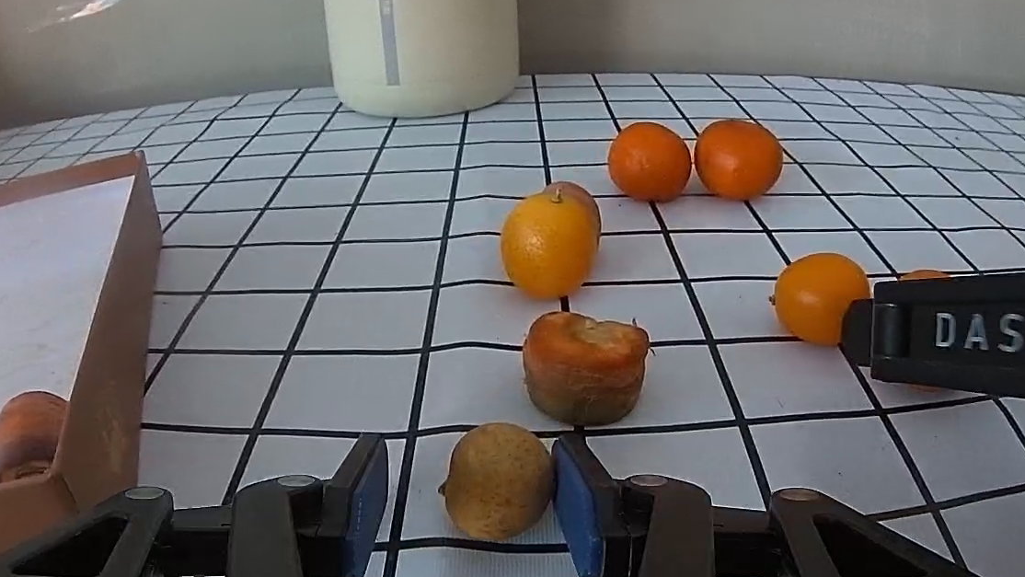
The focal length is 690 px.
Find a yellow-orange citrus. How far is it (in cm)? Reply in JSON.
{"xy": [551, 244], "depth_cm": 23.3}
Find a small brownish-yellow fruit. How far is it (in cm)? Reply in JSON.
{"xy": [499, 480], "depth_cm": 14.0}
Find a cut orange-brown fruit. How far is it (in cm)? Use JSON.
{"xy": [585, 364], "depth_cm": 18.3}
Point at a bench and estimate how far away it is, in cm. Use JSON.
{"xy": [883, 128], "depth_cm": 40.4}
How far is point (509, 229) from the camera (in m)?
0.24
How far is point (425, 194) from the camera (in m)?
0.34
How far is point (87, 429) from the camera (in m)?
0.14
